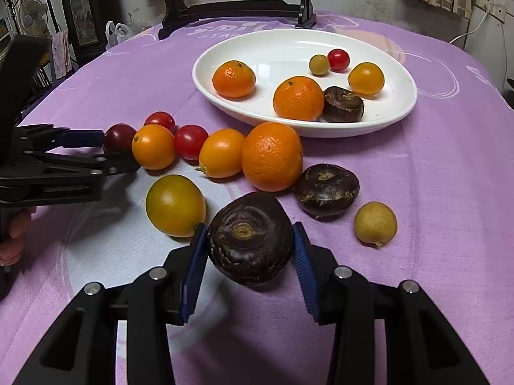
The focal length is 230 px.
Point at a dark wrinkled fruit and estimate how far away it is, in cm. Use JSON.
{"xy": [249, 233], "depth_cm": 10.6}
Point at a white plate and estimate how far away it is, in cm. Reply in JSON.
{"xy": [278, 55], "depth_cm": 30.7}
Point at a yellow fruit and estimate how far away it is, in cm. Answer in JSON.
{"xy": [175, 205], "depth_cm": 12.9}
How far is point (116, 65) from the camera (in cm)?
37.4
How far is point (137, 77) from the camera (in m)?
0.320
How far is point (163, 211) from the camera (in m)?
0.130
